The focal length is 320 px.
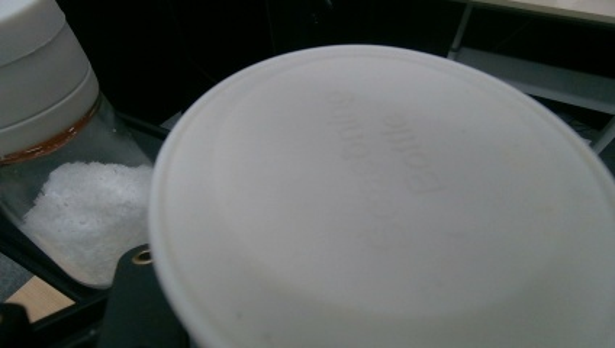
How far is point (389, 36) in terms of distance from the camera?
6.620 ft

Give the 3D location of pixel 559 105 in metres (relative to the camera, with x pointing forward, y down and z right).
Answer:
(1.727, -0.379, 1.392)

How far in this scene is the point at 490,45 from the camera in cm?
168.7

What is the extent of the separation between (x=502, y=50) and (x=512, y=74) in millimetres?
181

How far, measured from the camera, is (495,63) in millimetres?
1603

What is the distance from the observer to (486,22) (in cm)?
164.3

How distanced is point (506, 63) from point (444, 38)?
0.369 m

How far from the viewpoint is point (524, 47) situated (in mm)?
1606

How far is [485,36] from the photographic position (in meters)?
1.680

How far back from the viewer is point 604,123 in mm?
1633

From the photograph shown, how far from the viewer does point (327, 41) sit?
1.855 metres

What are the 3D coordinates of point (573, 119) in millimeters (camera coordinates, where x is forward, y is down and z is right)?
(1714, -296, 1461)

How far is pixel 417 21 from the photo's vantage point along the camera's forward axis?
1.842 meters

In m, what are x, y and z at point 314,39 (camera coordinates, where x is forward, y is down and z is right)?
(1.747, -0.743, 0.038)
